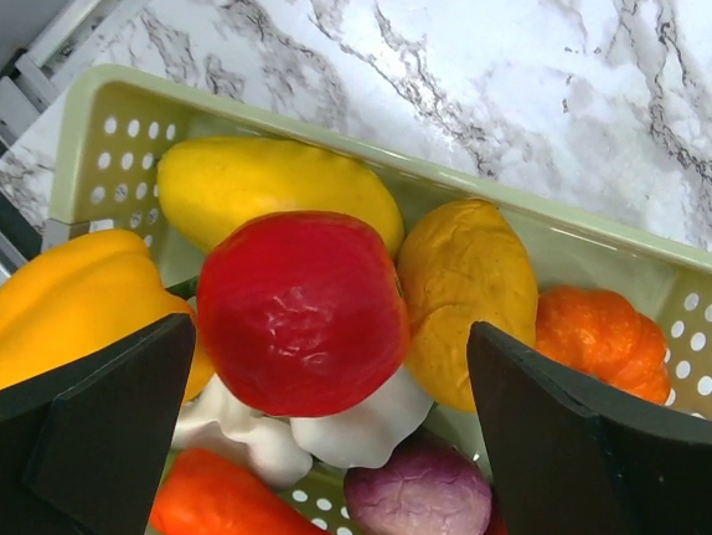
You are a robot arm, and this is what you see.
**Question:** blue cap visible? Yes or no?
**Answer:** no

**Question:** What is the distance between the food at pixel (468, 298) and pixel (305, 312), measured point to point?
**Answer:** The Euclidean distance from the food at pixel (468, 298) to pixel (305, 312) measures 2.7 inches.

